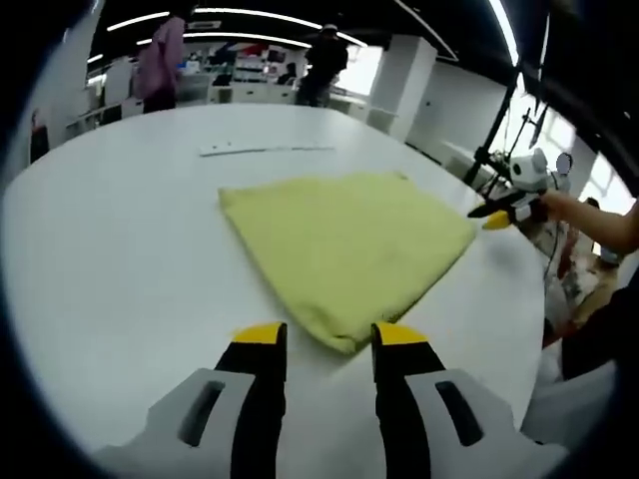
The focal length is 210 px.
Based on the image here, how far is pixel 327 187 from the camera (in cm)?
29.8

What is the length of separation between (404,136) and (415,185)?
4541 mm

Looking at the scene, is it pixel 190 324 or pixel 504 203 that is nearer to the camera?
pixel 190 324

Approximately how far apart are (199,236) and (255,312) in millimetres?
96

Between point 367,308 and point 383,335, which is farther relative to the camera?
point 367,308

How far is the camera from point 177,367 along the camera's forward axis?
0.288 ft

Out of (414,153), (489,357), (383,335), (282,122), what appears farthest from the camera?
(414,153)

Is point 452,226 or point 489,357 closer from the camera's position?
point 489,357

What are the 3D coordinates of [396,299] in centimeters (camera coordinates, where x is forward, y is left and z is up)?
(17.7, -6.1, -5.9)

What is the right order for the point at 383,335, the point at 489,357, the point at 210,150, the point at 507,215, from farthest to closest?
the point at 210,150 > the point at 507,215 > the point at 489,357 > the point at 383,335

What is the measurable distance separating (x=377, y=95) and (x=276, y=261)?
493.1cm

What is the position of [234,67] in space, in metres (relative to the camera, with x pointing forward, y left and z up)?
(3.741, 2.420, 4.276)

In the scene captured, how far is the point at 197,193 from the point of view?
0.221 metres

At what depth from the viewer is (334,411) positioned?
0.098 meters

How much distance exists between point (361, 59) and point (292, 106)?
16.361 ft

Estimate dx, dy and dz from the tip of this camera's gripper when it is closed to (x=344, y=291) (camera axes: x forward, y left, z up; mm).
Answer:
(43, -16, 4)

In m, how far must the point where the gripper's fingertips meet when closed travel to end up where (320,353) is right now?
0.031

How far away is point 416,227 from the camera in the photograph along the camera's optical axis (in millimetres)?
282

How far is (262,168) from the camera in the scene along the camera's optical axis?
302mm

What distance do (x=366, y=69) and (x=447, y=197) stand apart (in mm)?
5340

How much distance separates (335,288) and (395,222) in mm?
149

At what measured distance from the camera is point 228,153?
1.052 ft

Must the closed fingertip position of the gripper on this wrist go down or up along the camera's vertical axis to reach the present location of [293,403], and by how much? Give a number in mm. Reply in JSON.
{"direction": "down", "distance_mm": 52}

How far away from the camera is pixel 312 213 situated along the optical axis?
0.238m

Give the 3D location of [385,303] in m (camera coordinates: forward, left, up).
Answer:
(0.171, -0.049, -0.059)

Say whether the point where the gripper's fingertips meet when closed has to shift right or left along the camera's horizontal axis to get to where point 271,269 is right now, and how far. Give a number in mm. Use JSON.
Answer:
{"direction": "left", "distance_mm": 43}

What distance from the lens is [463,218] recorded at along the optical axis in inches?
14.60
